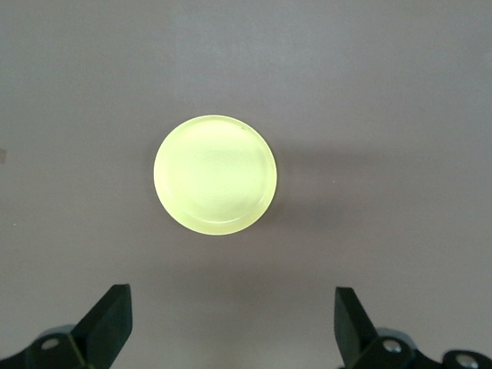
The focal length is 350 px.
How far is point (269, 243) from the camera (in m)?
0.561
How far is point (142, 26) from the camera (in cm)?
50.1
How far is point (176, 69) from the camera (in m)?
0.512
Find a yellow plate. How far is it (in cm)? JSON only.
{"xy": [214, 167], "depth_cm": 53.5}
